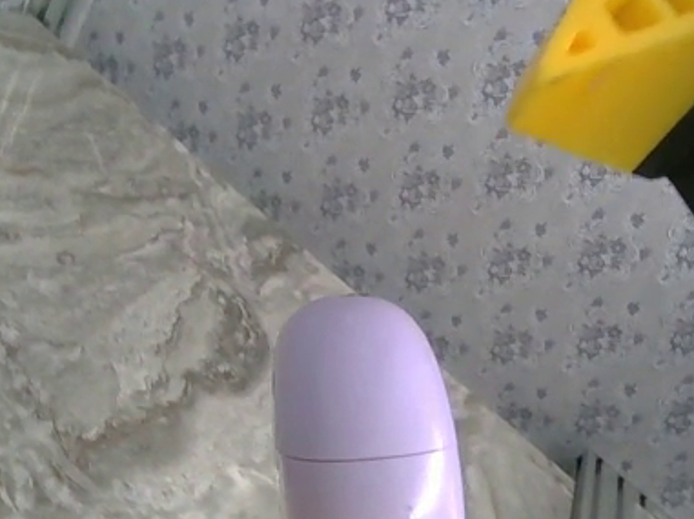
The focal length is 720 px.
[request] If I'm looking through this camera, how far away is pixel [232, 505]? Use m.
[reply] 0.421 m, roughly.
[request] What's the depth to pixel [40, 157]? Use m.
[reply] It's roughly 0.567 m from the lens.
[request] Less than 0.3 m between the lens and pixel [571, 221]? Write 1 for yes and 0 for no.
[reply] 0
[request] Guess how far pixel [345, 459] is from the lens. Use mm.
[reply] About 73 mm.
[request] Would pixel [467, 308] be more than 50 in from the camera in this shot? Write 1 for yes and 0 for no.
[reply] 0
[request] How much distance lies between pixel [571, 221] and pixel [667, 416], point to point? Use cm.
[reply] Best guess: 22.0 cm.
